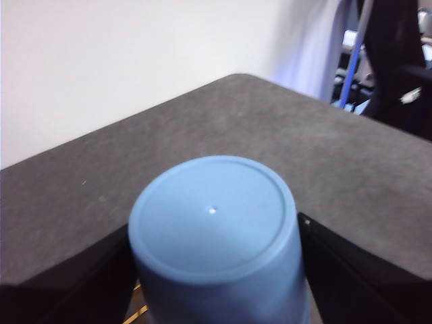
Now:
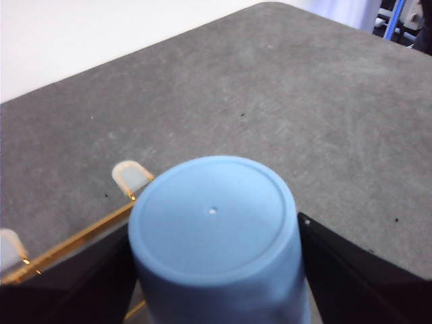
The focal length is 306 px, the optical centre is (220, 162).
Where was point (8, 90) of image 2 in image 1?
[6, 159]
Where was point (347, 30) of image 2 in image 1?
[305, 99]
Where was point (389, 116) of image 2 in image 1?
[340, 175]
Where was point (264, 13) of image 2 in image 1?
[235, 84]
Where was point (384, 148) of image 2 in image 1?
[336, 204]
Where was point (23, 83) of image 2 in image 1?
[20, 152]
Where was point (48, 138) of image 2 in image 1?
[44, 202]
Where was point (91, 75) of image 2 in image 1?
[82, 142]
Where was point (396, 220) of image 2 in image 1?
hidden
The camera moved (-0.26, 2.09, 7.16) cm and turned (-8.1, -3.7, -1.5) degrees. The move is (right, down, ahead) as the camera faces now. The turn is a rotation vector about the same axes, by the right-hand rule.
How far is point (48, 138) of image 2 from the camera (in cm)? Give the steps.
In image 1: (44, 202)
Lens distortion: small
With the camera's turn undone = (44, 202) rotated by (8.1, 3.7, 1.5) degrees = (70, 154)
Parallax in x = 70 - 48 = 22 px
Pixels from centre = 70 - 220 = -150 px
Depth = (focal length · move right - pixels from centre · move ahead) / parallax = (306 · (-0.26) - (-150) · 7.16) / 22 = (-79.56 - (-1074)) / 22 = 994.44 / 22 = 45.2 cm
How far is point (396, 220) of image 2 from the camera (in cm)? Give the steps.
In image 1: hidden, so can't triangulate
Estimated depth ≈ 33.8 cm
